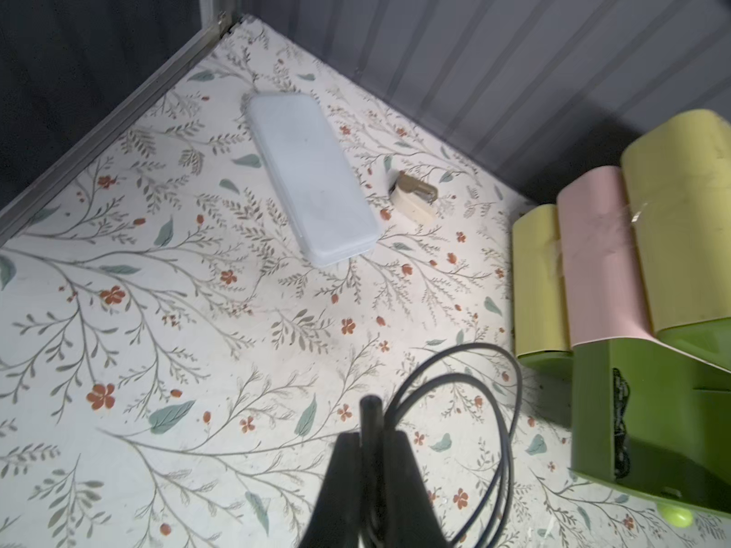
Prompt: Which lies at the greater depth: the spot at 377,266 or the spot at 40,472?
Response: the spot at 377,266

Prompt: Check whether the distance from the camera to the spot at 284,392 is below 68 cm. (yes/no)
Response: yes

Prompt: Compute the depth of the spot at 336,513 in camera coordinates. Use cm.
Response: 6.3 cm

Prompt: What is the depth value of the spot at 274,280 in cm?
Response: 31.5 cm

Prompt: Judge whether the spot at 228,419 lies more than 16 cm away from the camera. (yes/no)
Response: yes

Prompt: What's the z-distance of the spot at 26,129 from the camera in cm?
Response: 27.1 cm

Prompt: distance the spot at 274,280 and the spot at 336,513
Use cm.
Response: 27.0 cm

